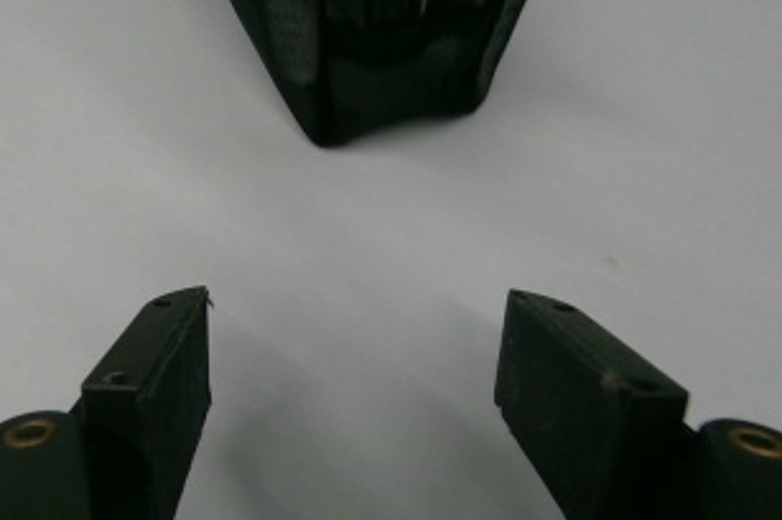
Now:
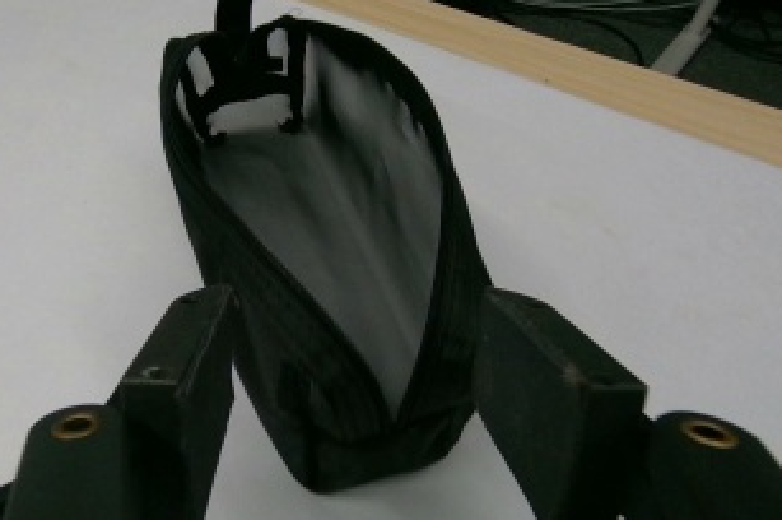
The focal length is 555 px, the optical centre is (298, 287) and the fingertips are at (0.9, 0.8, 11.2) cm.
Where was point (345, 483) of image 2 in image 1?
[361, 127]
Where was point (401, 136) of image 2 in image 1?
out of view
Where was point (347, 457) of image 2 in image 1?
[363, 73]
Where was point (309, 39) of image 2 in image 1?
out of view
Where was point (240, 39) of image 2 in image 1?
out of view
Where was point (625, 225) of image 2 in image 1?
out of view
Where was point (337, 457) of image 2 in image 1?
[354, 85]
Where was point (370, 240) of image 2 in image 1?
out of view
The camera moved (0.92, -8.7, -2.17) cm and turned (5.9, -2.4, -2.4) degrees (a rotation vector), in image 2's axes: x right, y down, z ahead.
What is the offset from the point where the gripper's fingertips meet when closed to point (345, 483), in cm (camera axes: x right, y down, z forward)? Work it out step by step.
In image 1: (361, 127)
Lens distortion: small
Corrected for the turn = (361, 127) rotated by (-5.9, 2.4, 2.4) degrees = (388, 190)
Shift in y = 190 - 483 = -293 px
Pixels from centre = 190 - 287 = -97 px
Depth = (focal length * move down - pixels from centre * move ahead) / shift = (555 * (-8.7) - (-97) * (-2.17)) / (-293) = (-4828.5 - 210.49) / (-293) = -5038.99 / (-293) = 17.2 cm
Right of the camera = (x - centre x) * depth / focal length = (345 - 298) * 17.2 / 555 = 1.5 cm
Down from the camera = (y - centre y) * depth / focal length = (483 - 287) * 17.2 / 555 = 6.1 cm
Offset = (right, down, depth) - fingertips = (1.5, 6.1, 17.2) - (0.9, 0.8, 11.2) = (0.6, 5.3, 6.0) cm
If I closed now, would that point be between the fingertips? no
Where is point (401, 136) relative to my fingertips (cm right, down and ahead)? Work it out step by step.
In image 1: out of view, so can't triangulate
Estimated depth: about 21.2 cm
Right of the camera = (x - centre x) * depth / focal length = (401 - 298) * 21.2 / 555 = 3.9 cm
Down from the camera = (y - centre y) * depth / focal length = (136 - 287) * 21.2 / 555 = -5.8 cm
Offset = (right, down, depth) - fingertips = (3.9, -5.8, 21.2) - (0.9, 0.8, 11.2) = (3.0, -6.6, 10.0) cm
If I closed now, would that point be between the fingertips? no
